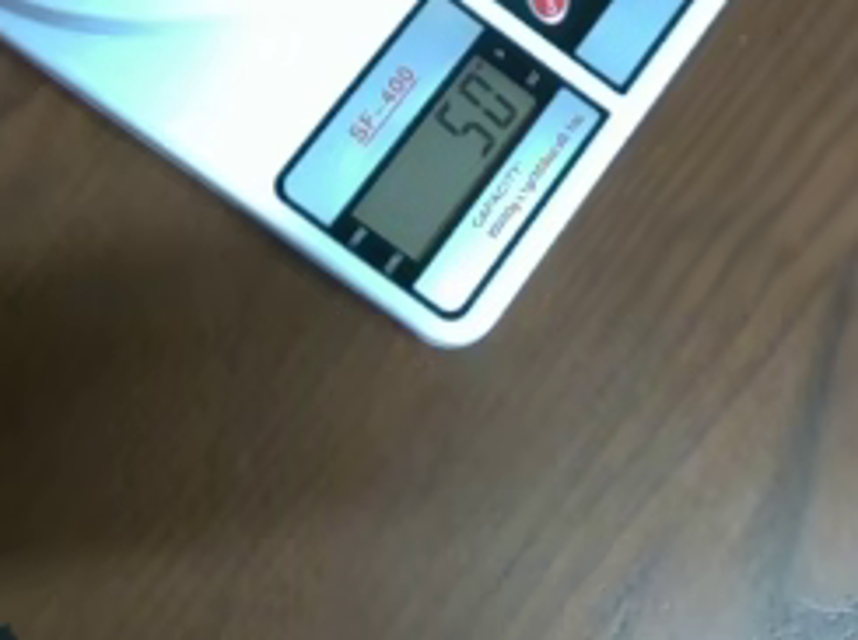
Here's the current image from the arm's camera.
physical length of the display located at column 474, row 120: 5.1 centimetres
